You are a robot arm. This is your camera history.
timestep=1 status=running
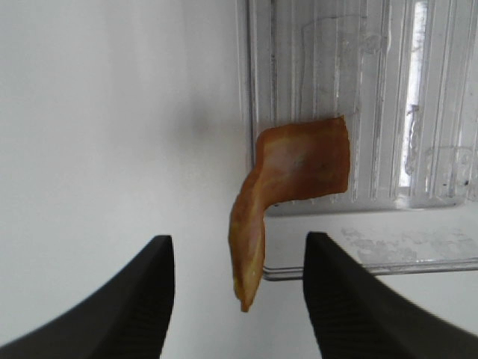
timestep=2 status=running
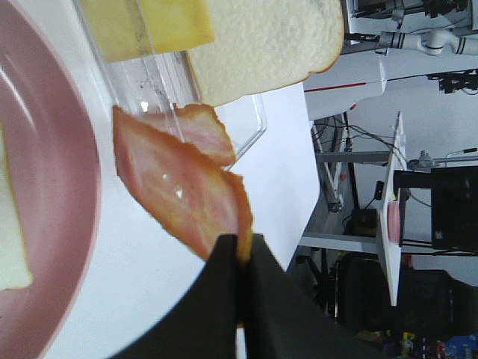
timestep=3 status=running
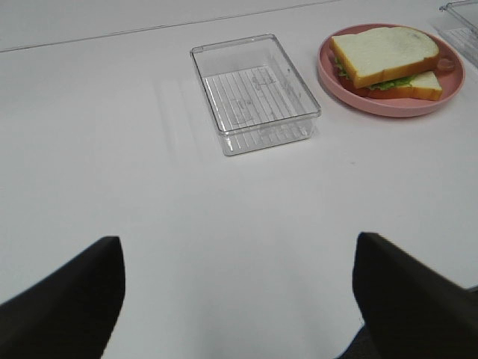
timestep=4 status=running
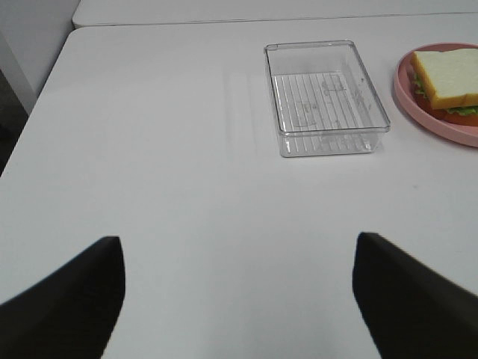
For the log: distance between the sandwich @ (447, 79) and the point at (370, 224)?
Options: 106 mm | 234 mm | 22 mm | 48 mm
234 mm

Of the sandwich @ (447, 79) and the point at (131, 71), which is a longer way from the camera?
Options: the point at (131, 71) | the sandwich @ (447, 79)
the point at (131, 71)

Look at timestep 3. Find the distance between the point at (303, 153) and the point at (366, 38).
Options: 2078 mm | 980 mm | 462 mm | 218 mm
218 mm

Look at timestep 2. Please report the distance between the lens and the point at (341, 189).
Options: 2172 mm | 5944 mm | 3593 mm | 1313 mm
3593 mm

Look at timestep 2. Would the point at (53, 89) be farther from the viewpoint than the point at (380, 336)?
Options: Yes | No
No

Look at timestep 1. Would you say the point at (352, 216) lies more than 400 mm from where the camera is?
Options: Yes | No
No

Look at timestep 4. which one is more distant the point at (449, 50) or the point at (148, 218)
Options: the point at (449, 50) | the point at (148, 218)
the point at (449, 50)

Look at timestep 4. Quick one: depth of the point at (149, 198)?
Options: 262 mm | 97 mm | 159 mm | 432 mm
432 mm

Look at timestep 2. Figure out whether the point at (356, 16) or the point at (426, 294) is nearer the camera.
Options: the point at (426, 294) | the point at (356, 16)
the point at (426, 294)

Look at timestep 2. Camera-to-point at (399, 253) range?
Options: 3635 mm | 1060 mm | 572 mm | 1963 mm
1963 mm

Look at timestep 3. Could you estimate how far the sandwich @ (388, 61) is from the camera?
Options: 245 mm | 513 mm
513 mm

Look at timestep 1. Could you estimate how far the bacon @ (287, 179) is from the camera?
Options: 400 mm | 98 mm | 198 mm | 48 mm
198 mm

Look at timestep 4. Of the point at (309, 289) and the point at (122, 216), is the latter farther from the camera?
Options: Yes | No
Yes

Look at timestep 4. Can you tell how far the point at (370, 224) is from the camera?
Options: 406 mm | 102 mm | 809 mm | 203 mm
406 mm

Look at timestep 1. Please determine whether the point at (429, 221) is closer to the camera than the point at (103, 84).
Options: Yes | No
No

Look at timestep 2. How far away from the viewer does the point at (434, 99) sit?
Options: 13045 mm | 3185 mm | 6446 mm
3185 mm

